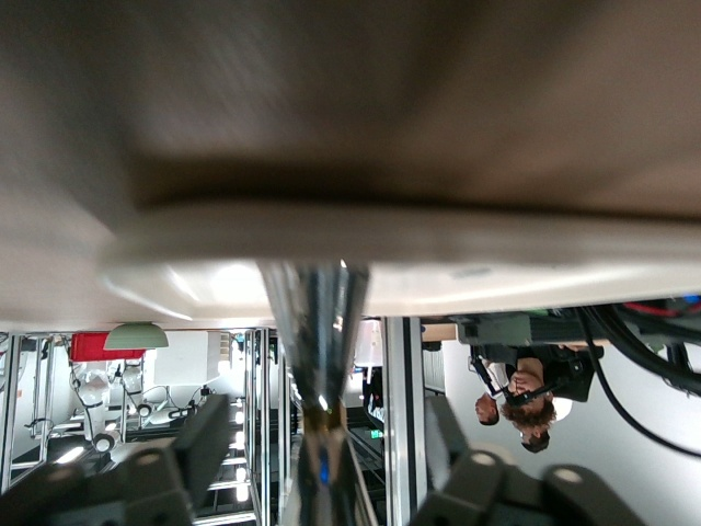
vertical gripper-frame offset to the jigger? Up 5.8 centimeters.
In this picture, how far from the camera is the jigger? 11.2 centimeters.
